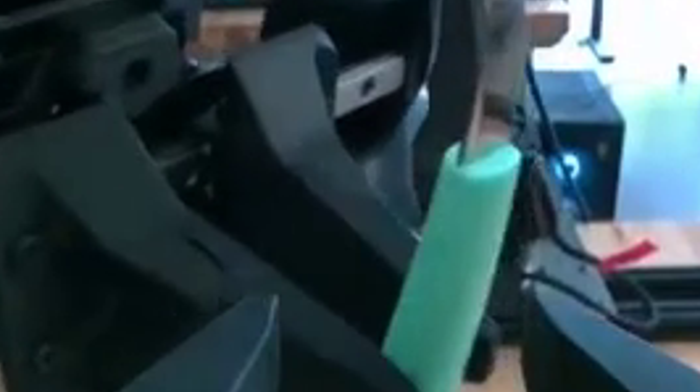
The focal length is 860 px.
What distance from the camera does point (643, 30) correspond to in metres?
4.41

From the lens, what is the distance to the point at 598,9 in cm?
426.4

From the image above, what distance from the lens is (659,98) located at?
12.331ft

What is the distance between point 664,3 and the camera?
14.920 feet

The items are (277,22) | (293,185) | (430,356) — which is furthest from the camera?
(277,22)

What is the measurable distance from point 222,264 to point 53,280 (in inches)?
1.23

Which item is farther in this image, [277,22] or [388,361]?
[277,22]

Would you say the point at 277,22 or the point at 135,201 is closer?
the point at 135,201

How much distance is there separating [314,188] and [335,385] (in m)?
0.04

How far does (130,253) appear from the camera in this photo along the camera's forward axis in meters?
0.14

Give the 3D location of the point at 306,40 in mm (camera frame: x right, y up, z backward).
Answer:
(-9, 32, -177)

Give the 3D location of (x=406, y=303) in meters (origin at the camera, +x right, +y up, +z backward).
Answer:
(0.008, -0.016, -0.130)

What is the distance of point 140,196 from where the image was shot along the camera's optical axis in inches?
5.75

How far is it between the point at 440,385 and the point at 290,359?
0.078ft

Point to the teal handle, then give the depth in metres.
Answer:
[430,332], 0.129 metres

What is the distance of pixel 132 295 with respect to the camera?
5.88 inches

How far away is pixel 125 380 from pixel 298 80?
67mm

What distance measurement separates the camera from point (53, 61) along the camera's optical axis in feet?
0.53
